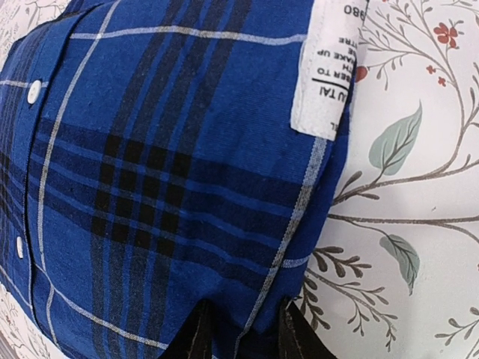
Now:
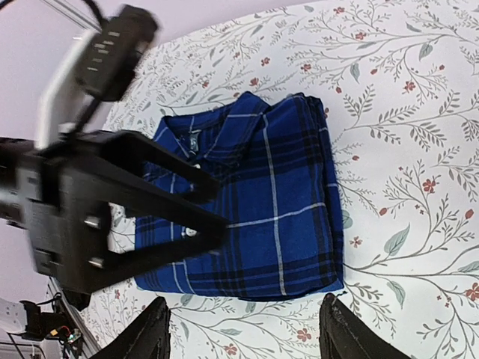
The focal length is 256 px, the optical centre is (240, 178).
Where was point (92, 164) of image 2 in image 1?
moved
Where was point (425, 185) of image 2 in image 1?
[439, 32]
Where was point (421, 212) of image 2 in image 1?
[441, 81]
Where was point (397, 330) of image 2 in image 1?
[398, 335]
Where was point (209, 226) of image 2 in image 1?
moved
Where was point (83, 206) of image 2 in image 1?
moved
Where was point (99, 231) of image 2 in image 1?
out of view
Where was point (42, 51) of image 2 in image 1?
out of view
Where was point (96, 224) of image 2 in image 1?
moved
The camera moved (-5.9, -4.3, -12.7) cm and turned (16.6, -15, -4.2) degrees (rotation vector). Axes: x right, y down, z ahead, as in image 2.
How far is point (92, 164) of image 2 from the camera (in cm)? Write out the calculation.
Same point in image 1: it moved, so can't triangulate
Depth ≈ 9.5 cm
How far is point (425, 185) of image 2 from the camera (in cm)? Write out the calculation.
Same point in image 1: (439, 32)
Lens distortion: too large to triangulate
Depth ≈ 19.1 cm
